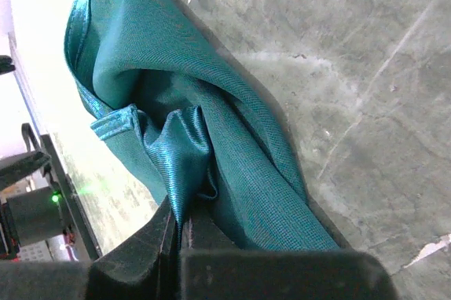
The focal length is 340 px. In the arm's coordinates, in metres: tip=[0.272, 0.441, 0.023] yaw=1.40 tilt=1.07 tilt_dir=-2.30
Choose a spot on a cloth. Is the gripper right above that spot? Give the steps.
Cloth: at (187, 126)
Spot straight below the gripper: (203, 196)
Error right in the image ≈ 0.009 m (as if seen from straight overhead; perspective puts the point's pixel left of the landing spot)
Error up in the image ≈ 0.037 m
Image right, in the arm's axes = (cos(yaw), sin(yaw)) = (cos(1.40), sin(1.40)) = (0.170, 0.985)
Image up, in the arm's axes = (-sin(yaw), cos(yaw)) = (-0.985, 0.170)
Move = error right × image right + error up × image up = 0.009 × (0.170, 0.985) + 0.037 × (-0.985, 0.170) = (-0.035, 0.015) m
New position = tip + move = (0.272, 0.441) + (-0.035, 0.015) = (0.237, 0.456) m
Length of the move = √((-0.035)² + 0.015²) = 0.038 m
Lined up (within 0.02 m)? 0.038 ≥ 0.02, so no
